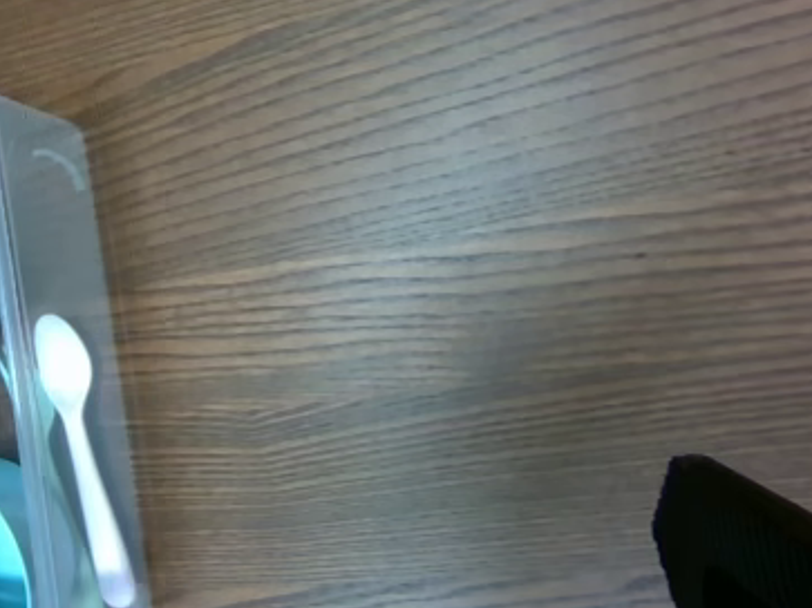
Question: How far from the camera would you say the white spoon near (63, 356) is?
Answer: Close to 38.6cm.

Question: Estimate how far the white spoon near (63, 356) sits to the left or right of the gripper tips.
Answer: 12.9cm left to line up with the white spoon near (63, 356).

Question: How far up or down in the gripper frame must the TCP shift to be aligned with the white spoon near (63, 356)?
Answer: The gripper's vertical error to the white spoon near (63, 356), expressed in its own frame, is 15.0cm down.

